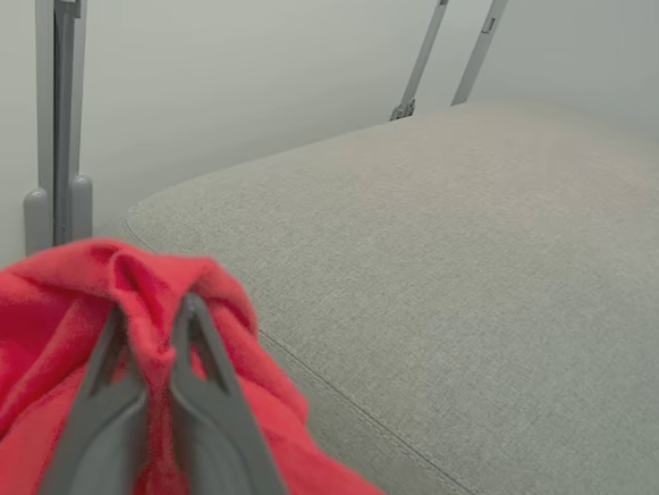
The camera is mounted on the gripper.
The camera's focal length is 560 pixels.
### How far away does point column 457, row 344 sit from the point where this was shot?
~45.5 centimeters.

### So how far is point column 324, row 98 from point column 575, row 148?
~51.7 centimeters.

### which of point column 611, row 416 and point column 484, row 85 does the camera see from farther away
Point column 484, row 85.

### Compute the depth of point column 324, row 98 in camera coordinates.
~125.6 centimeters.

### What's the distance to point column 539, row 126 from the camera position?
~102.1 centimeters.

